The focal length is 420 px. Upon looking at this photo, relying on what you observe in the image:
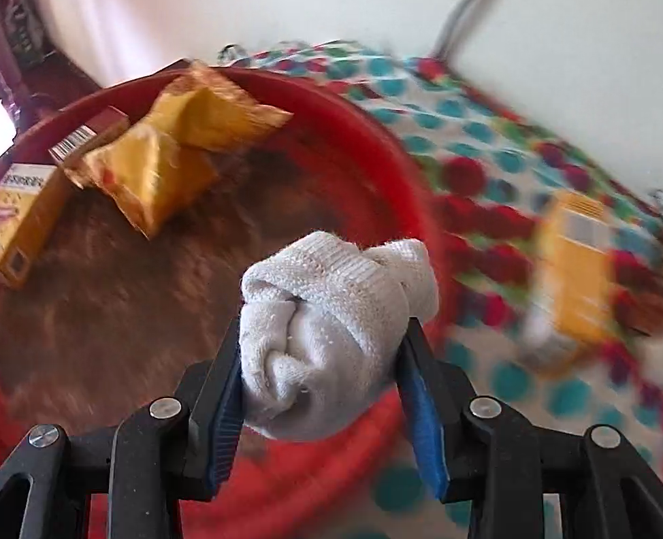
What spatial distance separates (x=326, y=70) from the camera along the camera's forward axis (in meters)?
0.337

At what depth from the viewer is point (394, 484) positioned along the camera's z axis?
0.172m

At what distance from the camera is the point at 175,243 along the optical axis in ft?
0.795

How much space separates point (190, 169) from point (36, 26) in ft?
7.079

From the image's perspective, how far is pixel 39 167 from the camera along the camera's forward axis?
23.7cm

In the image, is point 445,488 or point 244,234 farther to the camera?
point 244,234

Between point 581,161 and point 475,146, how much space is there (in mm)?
94

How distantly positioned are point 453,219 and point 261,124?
13.1 centimetres

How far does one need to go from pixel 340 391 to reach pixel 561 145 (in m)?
0.297

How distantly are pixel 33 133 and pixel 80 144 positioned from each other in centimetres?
5.2

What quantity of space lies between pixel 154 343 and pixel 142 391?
0.091 feet

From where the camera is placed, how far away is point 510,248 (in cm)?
24.1

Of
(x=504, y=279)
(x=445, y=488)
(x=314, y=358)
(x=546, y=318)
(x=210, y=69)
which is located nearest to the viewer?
(x=445, y=488)

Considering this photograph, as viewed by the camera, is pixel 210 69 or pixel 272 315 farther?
pixel 210 69

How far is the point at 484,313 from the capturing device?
0.218 metres

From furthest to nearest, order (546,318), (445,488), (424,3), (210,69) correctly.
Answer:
(424,3) → (210,69) → (546,318) → (445,488)

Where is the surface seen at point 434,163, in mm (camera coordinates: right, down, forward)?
(72, -72, 277)

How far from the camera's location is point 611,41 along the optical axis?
0.211 meters

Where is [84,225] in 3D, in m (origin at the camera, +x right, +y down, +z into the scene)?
(-0.168, -0.026, 0.248)

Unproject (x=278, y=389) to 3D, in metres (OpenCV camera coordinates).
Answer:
(-0.012, 0.028, 0.094)

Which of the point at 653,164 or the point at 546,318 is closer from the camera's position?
the point at 546,318

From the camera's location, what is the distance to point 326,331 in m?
0.100

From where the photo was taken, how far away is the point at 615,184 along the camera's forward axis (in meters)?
0.274
